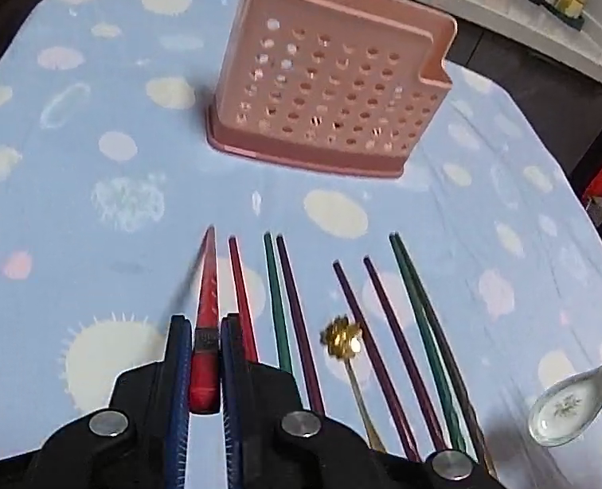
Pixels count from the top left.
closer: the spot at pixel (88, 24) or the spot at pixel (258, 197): spot at pixel (258, 197)
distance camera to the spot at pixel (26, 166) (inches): 11.8
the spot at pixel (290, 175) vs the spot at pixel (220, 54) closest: spot at pixel (290, 175)
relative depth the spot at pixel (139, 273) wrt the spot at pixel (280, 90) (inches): -2.5
